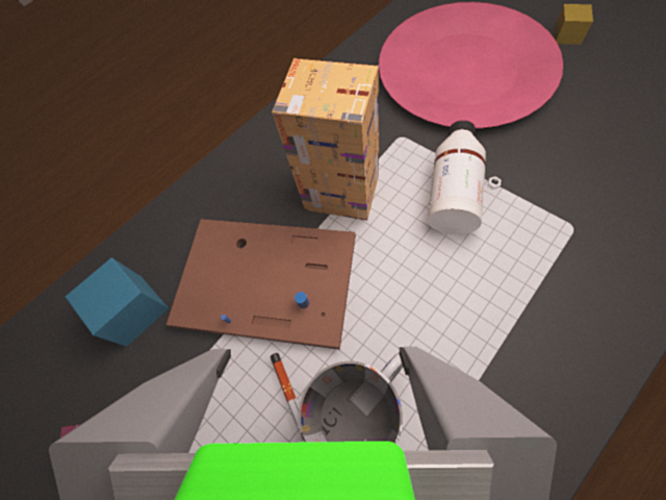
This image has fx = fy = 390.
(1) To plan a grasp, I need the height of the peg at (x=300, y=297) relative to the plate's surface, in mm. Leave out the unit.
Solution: 20
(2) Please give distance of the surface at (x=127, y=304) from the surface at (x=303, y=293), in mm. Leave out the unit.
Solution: 176
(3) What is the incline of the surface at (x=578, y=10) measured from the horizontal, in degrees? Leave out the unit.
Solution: 0
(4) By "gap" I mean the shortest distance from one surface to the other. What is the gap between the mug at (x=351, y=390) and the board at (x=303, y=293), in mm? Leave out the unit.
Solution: 30
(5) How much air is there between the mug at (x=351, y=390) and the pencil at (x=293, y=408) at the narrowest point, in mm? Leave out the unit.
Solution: 10
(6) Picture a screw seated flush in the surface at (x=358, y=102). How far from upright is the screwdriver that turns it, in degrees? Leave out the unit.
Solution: 0
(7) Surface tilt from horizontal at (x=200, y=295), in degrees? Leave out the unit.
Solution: 0
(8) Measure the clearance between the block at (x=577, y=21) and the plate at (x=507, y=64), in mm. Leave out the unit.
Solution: 13
